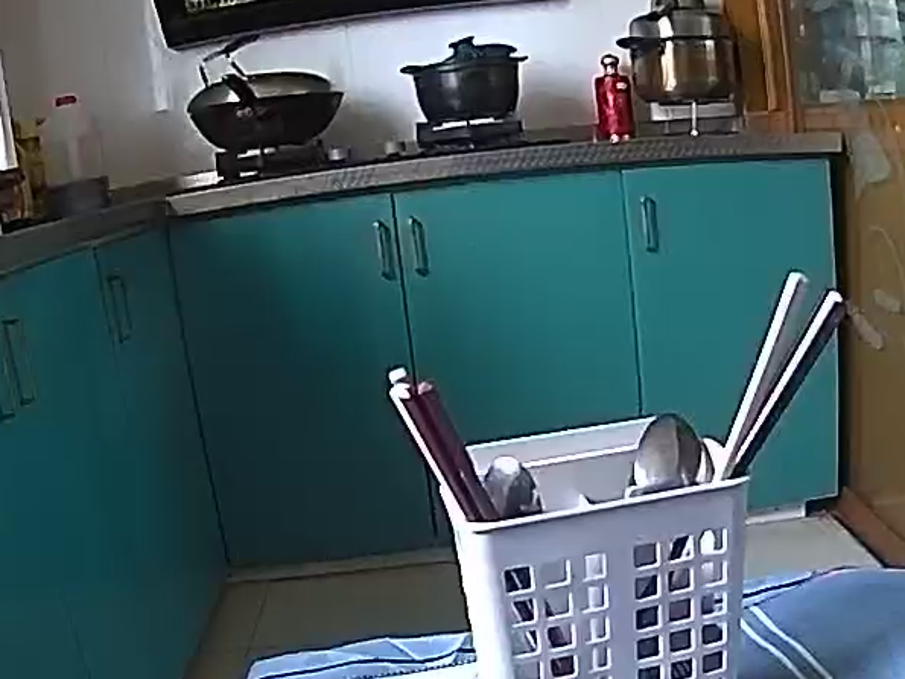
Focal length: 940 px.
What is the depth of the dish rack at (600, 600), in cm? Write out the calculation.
Physical size ≈ 13.7 cm
Edges: (470, 623), (740, 579)
Size in pixels = √((740 − 470)² + (623 − 579)²) = 274 px
Depth = focal length × physical size ÷ size in pixels = 940 × 13.7 ÷ 274 = 47.0 cm
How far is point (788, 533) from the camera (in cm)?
184.6
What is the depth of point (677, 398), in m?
1.786
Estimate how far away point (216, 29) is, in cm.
192.4
